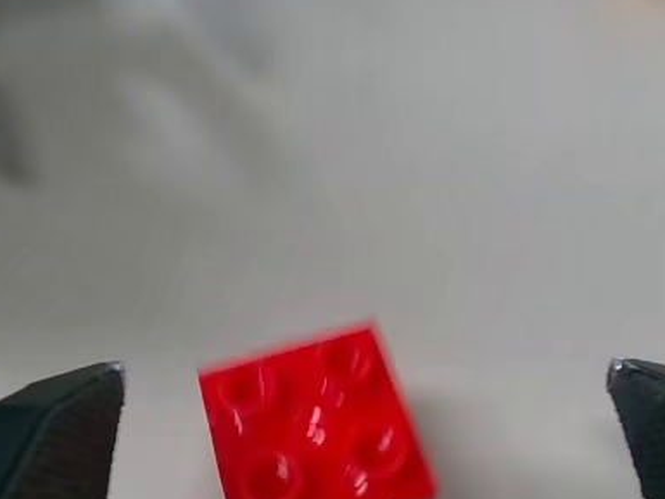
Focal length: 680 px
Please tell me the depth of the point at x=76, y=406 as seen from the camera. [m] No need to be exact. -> 0.08
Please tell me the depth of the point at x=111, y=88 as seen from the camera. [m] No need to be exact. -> 0.21
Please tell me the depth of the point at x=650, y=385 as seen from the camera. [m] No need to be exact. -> 0.09
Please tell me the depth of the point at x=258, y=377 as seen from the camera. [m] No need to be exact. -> 0.11
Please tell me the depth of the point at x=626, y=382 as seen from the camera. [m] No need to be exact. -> 0.10
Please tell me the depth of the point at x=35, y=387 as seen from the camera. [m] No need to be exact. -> 0.08
